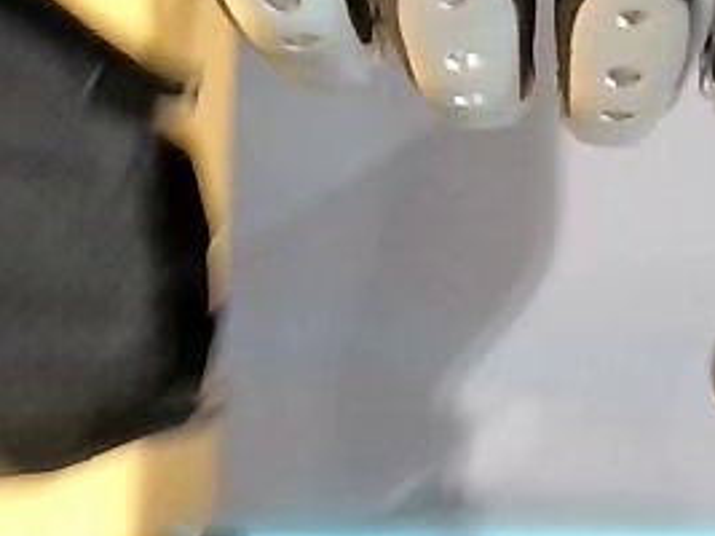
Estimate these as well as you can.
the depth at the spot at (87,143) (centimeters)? 34.6 cm
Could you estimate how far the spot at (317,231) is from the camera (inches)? 34.2 in
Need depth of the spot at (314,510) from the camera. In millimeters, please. 918 mm
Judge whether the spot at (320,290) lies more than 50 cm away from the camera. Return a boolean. True
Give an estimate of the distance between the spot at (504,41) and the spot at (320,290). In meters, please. 0.777 m
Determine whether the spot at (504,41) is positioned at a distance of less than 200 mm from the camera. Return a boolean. True
